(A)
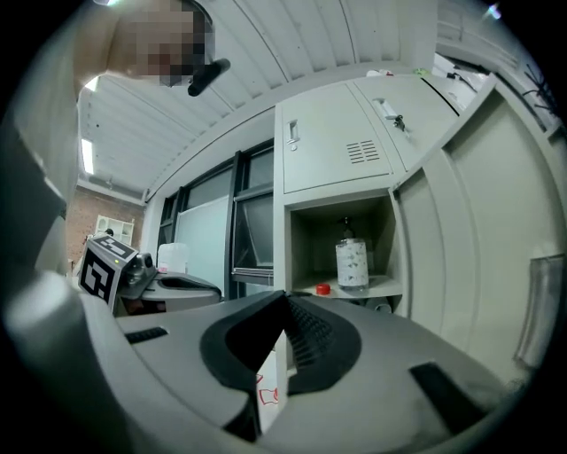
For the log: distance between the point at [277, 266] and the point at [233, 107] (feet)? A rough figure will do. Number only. 6
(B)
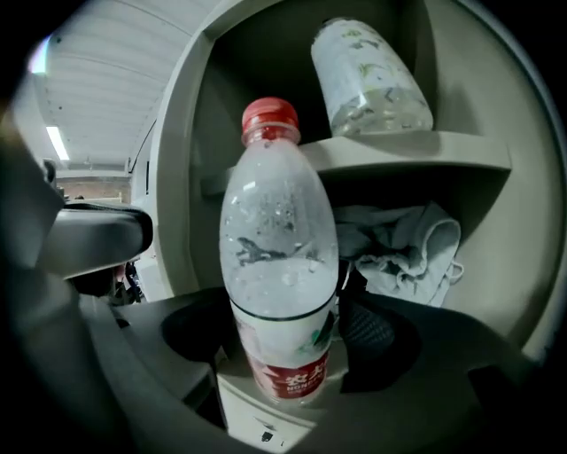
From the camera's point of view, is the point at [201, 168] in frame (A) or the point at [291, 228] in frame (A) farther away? point at [201, 168] in frame (A)
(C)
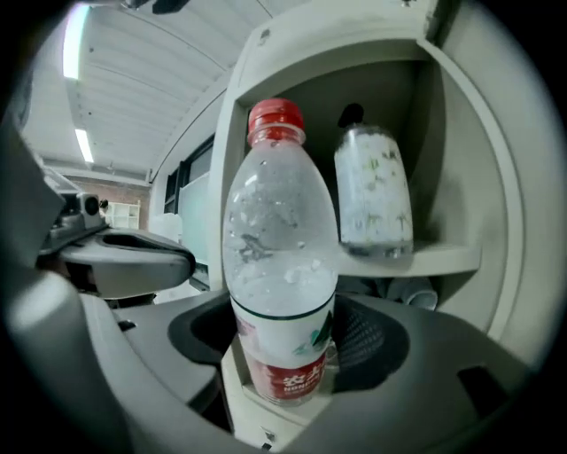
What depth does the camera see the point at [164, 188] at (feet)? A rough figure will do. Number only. 8
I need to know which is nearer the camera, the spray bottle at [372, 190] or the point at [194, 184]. spray bottle at [372, 190]
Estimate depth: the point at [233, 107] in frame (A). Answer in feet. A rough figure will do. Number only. 4
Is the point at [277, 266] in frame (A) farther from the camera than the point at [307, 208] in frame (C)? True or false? true
